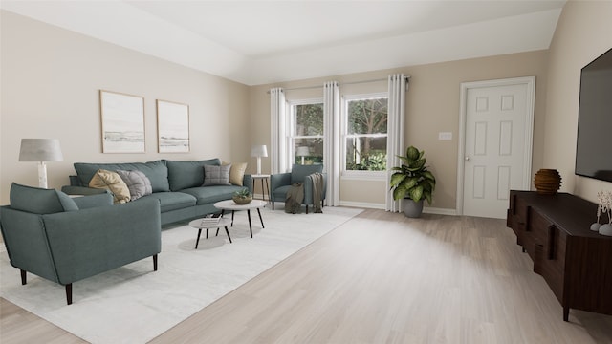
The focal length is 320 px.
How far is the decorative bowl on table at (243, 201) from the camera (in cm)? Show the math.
Endpoints: (232, 199), (252, 199)
Real span ≈ 27.0 cm
Span in pixels = 252 − 232 = 20 px
Distance from the camera = focal length × real span ÷ span in pixels = 320 × 27.0 ÷ 20 = 432.0 cm
